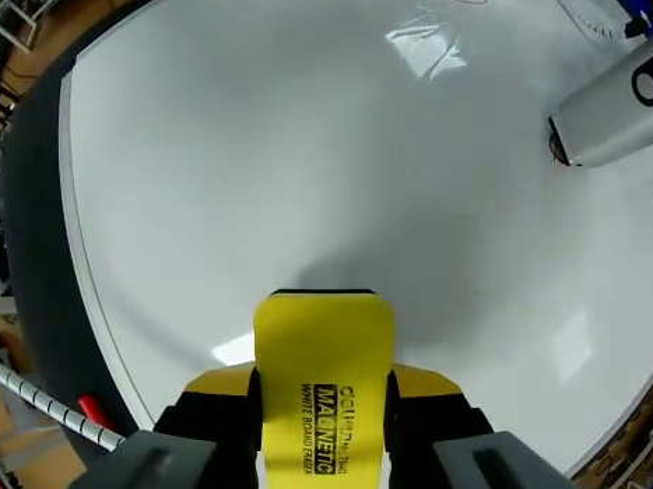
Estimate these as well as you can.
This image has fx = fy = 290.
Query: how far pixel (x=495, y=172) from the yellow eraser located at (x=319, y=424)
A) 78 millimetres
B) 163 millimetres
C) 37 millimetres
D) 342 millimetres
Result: B
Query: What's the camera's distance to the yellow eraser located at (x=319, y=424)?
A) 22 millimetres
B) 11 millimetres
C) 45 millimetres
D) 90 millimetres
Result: D
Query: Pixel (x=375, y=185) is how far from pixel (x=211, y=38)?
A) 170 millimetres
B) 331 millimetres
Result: A
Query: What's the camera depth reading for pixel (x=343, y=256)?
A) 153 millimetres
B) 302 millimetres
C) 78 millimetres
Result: A
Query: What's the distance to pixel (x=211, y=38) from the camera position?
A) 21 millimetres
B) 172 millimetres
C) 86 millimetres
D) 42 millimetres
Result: B
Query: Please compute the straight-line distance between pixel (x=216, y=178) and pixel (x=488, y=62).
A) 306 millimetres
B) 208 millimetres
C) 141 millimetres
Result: B
